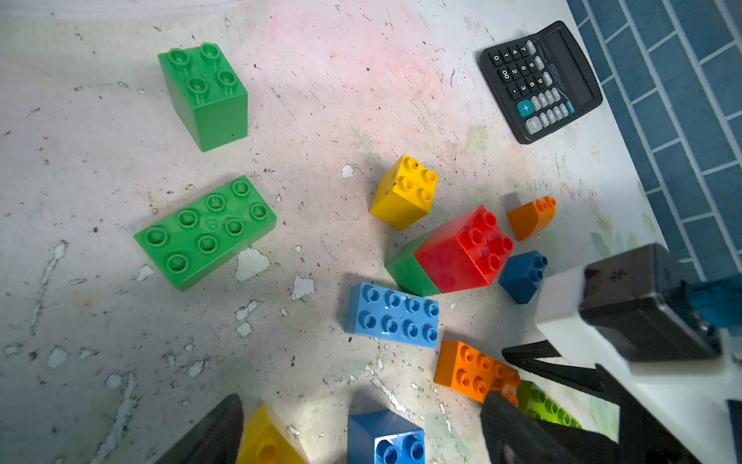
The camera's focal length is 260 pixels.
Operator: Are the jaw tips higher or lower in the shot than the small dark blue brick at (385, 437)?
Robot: higher
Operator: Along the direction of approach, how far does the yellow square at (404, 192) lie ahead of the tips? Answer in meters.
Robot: 0.112 meters
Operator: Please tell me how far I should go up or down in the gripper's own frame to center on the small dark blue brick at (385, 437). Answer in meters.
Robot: down by 0.056 meters
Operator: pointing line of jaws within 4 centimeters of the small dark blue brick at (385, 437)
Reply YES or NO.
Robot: NO
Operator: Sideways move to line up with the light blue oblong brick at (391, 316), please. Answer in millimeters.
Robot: right by 19 millimeters
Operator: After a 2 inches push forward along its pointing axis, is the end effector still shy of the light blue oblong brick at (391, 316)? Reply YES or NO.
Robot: YES
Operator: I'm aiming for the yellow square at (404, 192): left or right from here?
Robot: right
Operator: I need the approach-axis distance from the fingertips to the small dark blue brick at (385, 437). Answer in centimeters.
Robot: 1.7 centimeters
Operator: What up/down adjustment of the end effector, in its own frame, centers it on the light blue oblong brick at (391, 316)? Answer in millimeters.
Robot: down by 27 millimeters
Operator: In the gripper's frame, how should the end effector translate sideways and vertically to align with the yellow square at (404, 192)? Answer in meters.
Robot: right by 0.029 meters, then up by 0.040 meters
